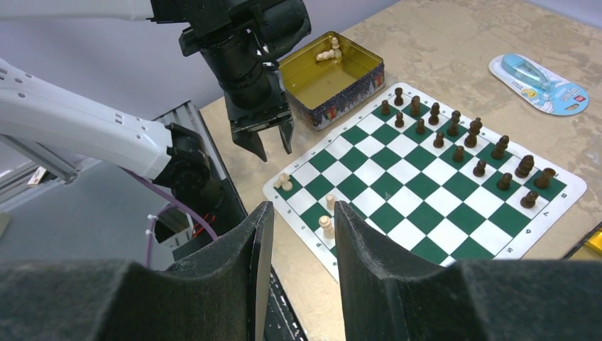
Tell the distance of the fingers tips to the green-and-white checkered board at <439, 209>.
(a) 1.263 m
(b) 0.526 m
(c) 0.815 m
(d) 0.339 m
d

